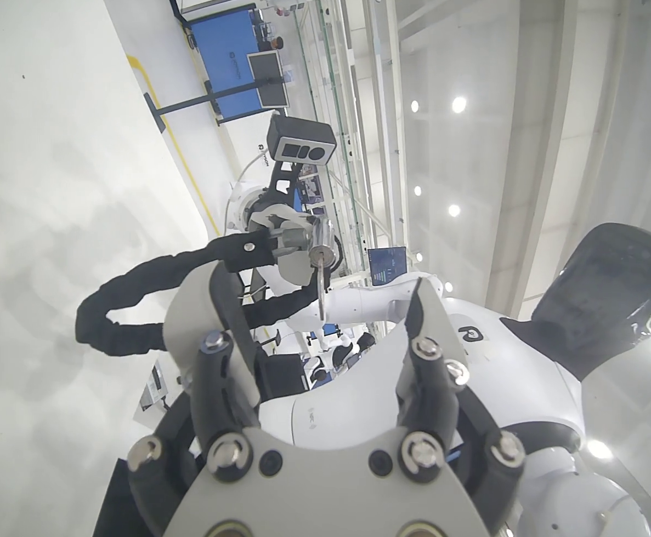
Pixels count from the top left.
the depth at the lock at 323,240? A rough figure will do. Say it as you would aloud.
Eighteen centimetres.

the depth at point 440,409? A rough figure will do. Say it as you would aloud.
Seven centimetres.

the depth at point 69,530? A rough figure will do. Say it as you would aloud.
Eighteen centimetres.

the depth at point 470,24? A rough figure will do. Say it as you would aloud.
Three hundred thirty-two centimetres.

the depth at point 513,9? A rough figure will do. Say it as you would aloud.
Two hundred eighty-seven centimetres.

